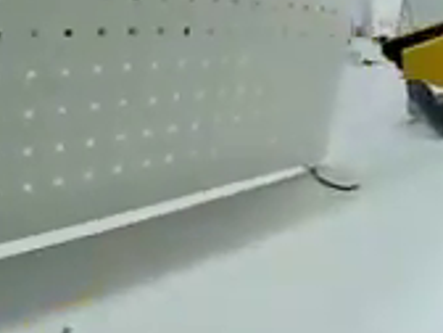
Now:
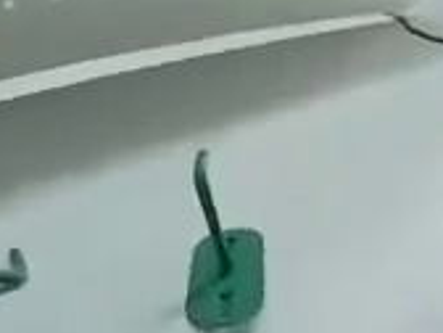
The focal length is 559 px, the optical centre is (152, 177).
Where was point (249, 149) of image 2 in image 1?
[141, 309]
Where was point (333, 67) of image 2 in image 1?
[228, 229]
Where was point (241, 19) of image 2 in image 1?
[149, 195]
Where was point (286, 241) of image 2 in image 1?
out of view
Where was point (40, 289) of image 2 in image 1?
out of view
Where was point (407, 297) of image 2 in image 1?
out of view
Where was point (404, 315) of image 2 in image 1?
out of view
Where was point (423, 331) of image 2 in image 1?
out of view
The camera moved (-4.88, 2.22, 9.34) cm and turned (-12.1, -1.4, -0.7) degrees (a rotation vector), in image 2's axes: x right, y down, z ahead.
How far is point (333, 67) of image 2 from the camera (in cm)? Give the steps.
Same point in image 1: (228, 229)
Lens distortion: too large to triangulate
Estimated depth ≈ 35.8 cm
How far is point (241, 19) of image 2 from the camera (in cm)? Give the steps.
Same point in image 1: (149, 195)
Lens distortion: too large to triangulate
Estimated depth ≈ 35.1 cm
